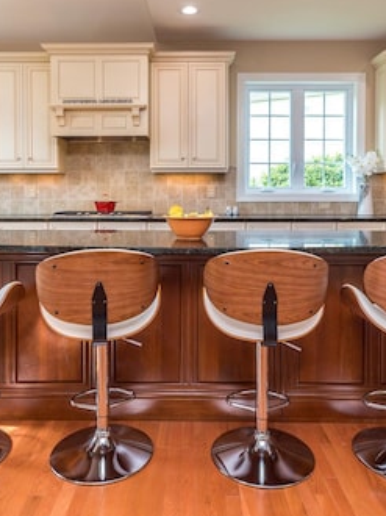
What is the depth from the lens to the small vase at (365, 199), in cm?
445.7
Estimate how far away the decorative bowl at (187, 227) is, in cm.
222.9
